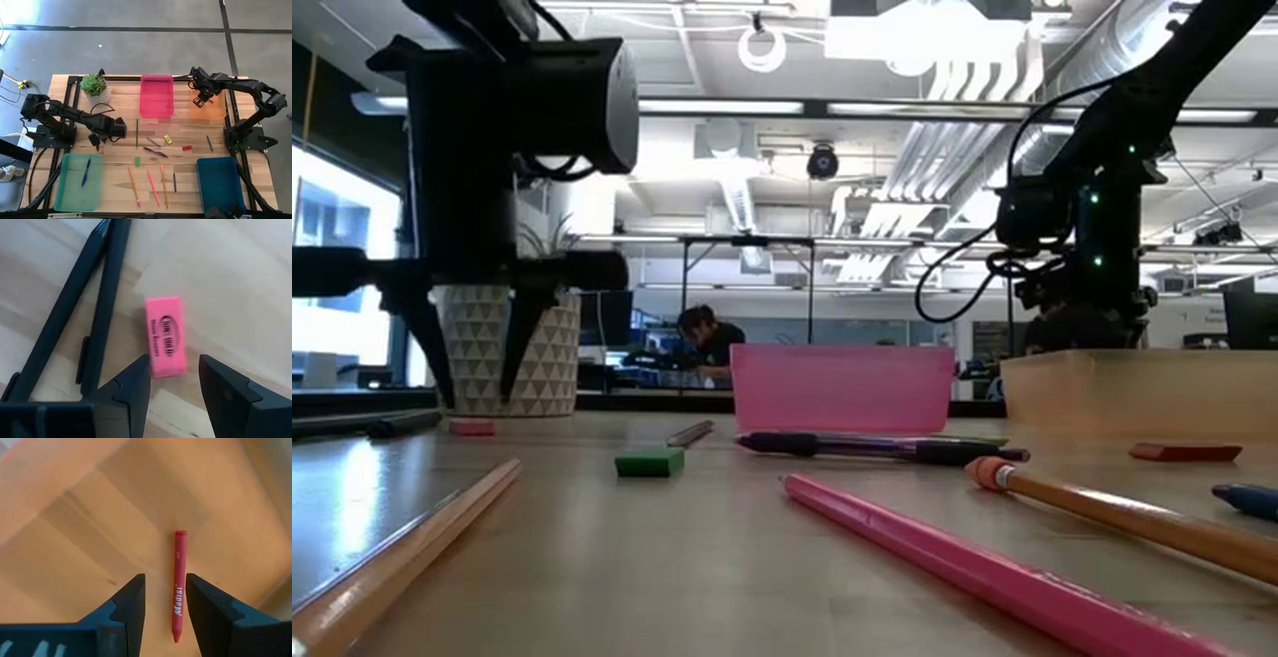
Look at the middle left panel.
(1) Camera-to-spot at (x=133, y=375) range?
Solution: 7.8 cm
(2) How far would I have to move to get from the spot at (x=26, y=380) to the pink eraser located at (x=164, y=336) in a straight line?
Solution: 8.6 cm
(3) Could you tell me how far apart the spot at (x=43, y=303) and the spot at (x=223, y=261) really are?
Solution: 11.0 cm
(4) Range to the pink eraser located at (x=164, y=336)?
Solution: 11.9 cm
